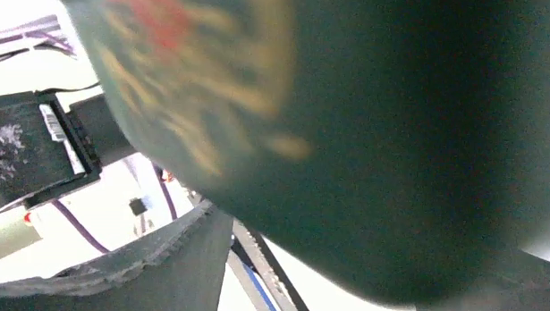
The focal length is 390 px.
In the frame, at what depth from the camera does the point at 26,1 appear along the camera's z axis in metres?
0.597

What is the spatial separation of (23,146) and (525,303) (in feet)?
1.118

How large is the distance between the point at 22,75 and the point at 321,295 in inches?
24.24

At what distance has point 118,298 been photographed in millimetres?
69

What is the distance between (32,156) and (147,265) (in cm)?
27.8

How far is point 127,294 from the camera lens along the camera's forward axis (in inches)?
2.83

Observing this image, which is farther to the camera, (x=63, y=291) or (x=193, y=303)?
(x=193, y=303)

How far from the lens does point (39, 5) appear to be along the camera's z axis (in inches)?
24.31

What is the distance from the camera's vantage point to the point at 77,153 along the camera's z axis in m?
0.335

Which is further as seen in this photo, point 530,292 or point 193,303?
point 193,303

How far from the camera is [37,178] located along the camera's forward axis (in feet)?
1.016

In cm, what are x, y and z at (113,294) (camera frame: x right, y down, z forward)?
(-2.7, 2.3, 6.7)

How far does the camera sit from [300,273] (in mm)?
276

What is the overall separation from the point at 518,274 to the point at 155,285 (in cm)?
7.0

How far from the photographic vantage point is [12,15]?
23.90 inches

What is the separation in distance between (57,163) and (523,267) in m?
0.331

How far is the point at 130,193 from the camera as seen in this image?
2.668ft

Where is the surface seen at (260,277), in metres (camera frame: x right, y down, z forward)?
(-0.012, 0.113, 0.363)

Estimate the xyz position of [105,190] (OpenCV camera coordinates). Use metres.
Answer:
(-0.332, 0.070, 0.802)

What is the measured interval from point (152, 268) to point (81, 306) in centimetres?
2.3

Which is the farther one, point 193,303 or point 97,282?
point 193,303
